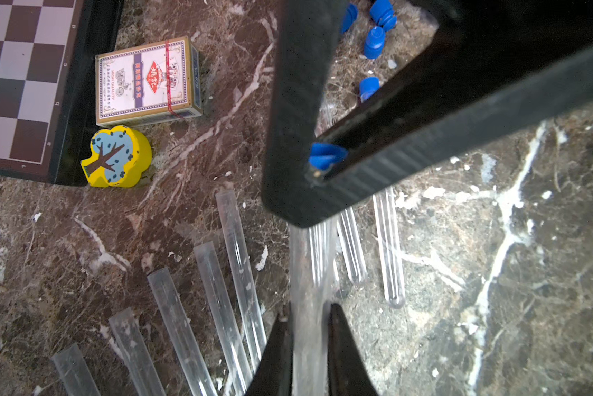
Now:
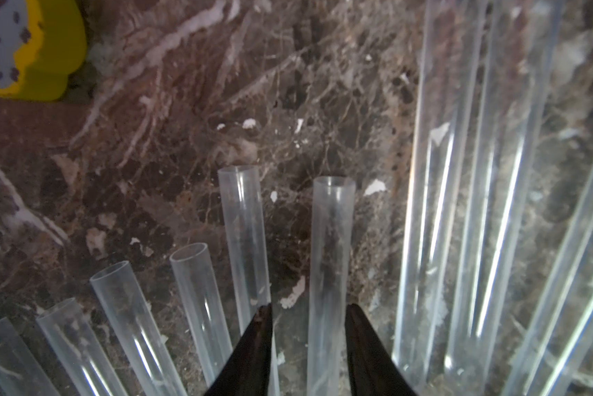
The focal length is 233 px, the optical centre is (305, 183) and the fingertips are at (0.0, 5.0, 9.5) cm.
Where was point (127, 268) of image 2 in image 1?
[166, 272]
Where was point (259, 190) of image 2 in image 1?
[236, 204]
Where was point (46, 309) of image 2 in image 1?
[108, 325]
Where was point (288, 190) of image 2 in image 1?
[250, 200]
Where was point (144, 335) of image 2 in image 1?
[175, 320]
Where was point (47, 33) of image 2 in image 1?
[140, 154]
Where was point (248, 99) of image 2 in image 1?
[226, 163]
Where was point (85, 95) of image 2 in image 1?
[149, 180]
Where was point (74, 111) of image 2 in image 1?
[142, 189]
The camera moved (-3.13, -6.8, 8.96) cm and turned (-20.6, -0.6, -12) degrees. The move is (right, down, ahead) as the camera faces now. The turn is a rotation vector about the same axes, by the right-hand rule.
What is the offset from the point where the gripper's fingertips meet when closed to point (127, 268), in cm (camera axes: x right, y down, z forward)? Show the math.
Same point in image 1: (166, 272)
Lens distortion: small
Without the rotation = (166, 272) rotated by (20.6, 0.6, 12) degrees = (169, 156)
Shift in y = 156 - 268 = -112 px
Pixels from centre = 156 - 183 = -27 px
Depth = (focal length * move down - pixels from centre * move ahead) / shift = (233 * (-6.8) - (-27) * 8.96) / (-112) = (-1584.4 - (-241.92)) / (-112) = -1342.48 / (-112) = 12.0 cm
Right of the camera: about -9.2 cm
Down from the camera: about 4.1 cm
From the fingertips = (right, down, depth) - fingertips = (-9.2, 4.1, 12.0) - (0.0, 5.0, 9.5) = (-9.2, -0.9, 2.5) cm
Would the fingertips close on that exact spot? no
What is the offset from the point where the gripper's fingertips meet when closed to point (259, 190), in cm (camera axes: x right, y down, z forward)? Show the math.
Same point in image 1: (236, 204)
Lens distortion: small
Without the rotation = (236, 204) rotated by (20.6, 0.6, 12) degrees = (242, 104)
Shift in y = 104 - 190 = -86 px
Pixels from centre = 104 - 183 = -79 px
Depth = (focal length * move down - pixels from centre * move ahead) / shift = (233 * (-6.8) - (-79) * 8.96) / (-86) = (-1584.4 - (-707.84)) / (-86) = -876.56 / (-86) = 10.2 cm
Right of the camera = (x - centre x) * depth / focal length = (259 - 305) * 10.2 / 233 = -2.0 cm
Down from the camera = (y - centre y) * depth / focal length = (190 - 183) * 10.2 / 233 = 0.3 cm
From the fingertips = (right, down, depth) - fingertips = (-2.0, 0.3, 10.2) - (0.0, 5.0, 9.5) = (-2.0, -4.7, 0.7) cm
Would the fingertips close on that exact spot? no
